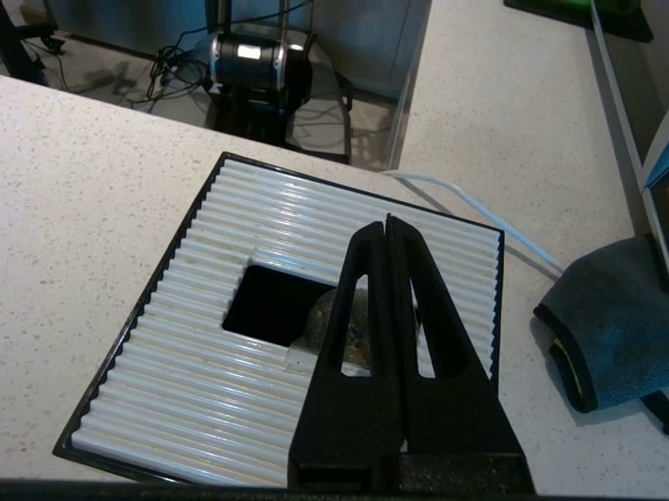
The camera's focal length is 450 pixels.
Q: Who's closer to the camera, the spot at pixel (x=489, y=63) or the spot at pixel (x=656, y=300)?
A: Weighing the spot at pixel (x=489, y=63) against the spot at pixel (x=656, y=300) for camera distance, the nearer is the spot at pixel (x=656, y=300).
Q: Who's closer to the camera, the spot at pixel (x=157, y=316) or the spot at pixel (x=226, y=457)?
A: Weighing the spot at pixel (x=157, y=316) against the spot at pixel (x=226, y=457) for camera distance, the nearer is the spot at pixel (x=226, y=457).
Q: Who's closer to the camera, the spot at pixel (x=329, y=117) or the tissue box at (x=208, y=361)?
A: Weighing the spot at pixel (x=329, y=117) against the tissue box at (x=208, y=361) for camera distance, the nearer is the tissue box at (x=208, y=361).
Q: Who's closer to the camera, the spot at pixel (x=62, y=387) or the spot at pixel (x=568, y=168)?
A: Weighing the spot at pixel (x=62, y=387) against the spot at pixel (x=568, y=168) for camera distance, the nearer is the spot at pixel (x=62, y=387).
